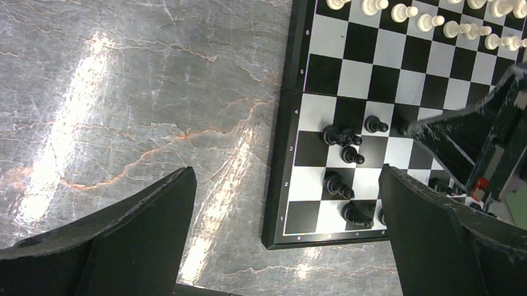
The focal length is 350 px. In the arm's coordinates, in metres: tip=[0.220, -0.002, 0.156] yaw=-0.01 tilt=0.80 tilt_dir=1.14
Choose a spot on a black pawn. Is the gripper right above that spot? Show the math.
Black pawn: at (350, 157)
Spot straight below the gripper: (218, 125)
Gap right in the image ≈ 0.113 m
Gap up in the image ≈ -0.033 m
Image right, in the arm's axes = (cos(yaw), sin(yaw)) = (cos(-0.01), sin(-0.01)) = (1.000, -0.010)
Image up, in the arm's axes = (-sin(yaw), cos(yaw)) = (0.010, 1.000)
Move = gap right * image right + gap up * image up = 0.113 * (1.000, -0.010) + (-0.033) * (0.010, 1.000) = (0.113, -0.034) m
Goal = tip + move = (0.220, -0.002) + (0.113, -0.034) = (0.333, -0.036) m
Length of the move = sqrt(0.113^2 + (-0.034)^2) = 0.118 m
Lined up (within 0.02 m)? 0.118 >= 0.02, so no
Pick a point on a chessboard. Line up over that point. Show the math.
Chessboard: at (369, 66)
Spot straight below the gripper: (218, 125)
Gap right in the image ≈ 0.133 m
Gap up in the image ≈ 0.049 m
Image right, in the arm's axes = (cos(yaw), sin(yaw)) = (cos(-0.01), sin(-0.01)) = (1.000, -0.010)
Image up, in the arm's axes = (-sin(yaw), cos(yaw)) = (0.010, 1.000)
Move = gap right * image right + gap up * image up = 0.133 * (1.000, -0.010) + 0.049 * (0.010, 1.000) = (0.133, 0.048) m
Goal = tip + move = (0.220, -0.002) + (0.133, 0.048) = (0.353, 0.046) m
Length of the move = sqrt(0.133^2 + 0.048^2) = 0.141 m
Lined up before the move (within 0.02 m)? 0.141 >= 0.02, so no
